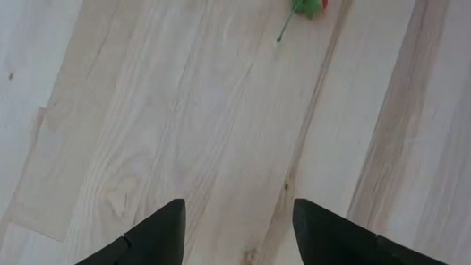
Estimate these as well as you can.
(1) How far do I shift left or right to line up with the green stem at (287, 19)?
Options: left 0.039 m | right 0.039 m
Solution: right 0.039 m
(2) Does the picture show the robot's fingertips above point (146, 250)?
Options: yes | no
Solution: yes
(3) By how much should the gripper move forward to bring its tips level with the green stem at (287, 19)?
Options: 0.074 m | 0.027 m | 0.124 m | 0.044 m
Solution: 0.124 m
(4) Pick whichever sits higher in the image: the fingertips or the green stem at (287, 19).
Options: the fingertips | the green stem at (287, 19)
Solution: the green stem at (287, 19)
